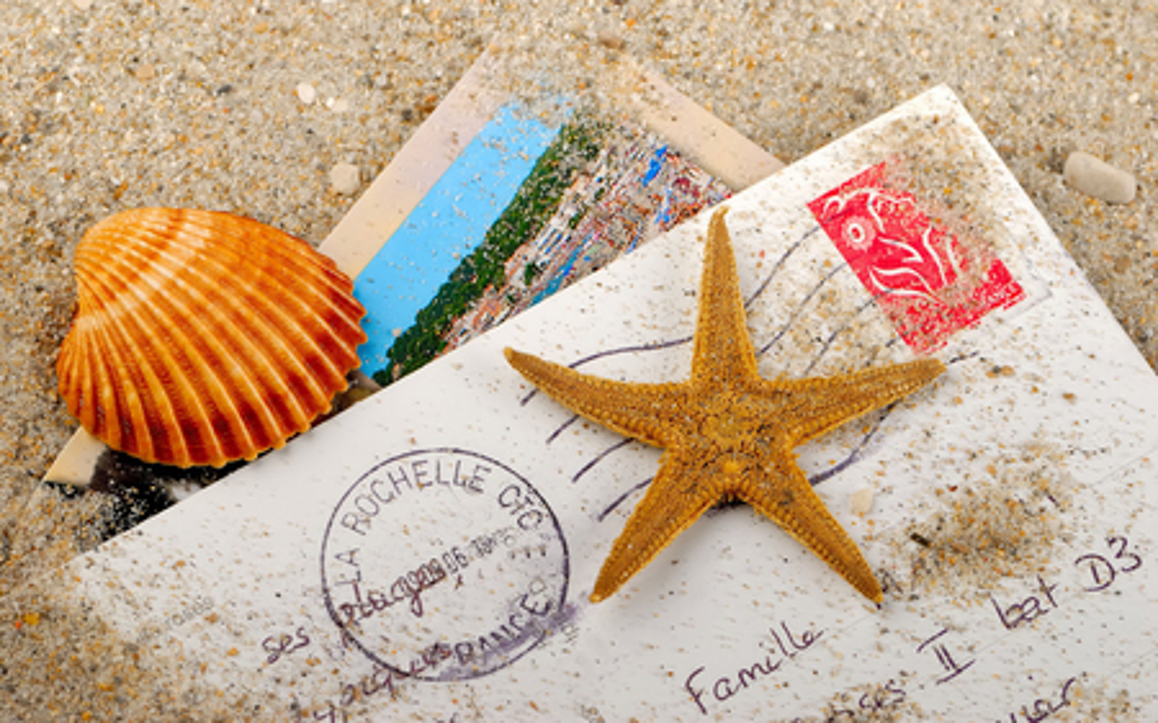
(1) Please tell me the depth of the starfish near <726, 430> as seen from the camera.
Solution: 121mm.
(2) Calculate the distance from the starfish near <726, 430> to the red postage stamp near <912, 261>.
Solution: 39mm.
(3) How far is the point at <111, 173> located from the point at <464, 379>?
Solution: 61mm.
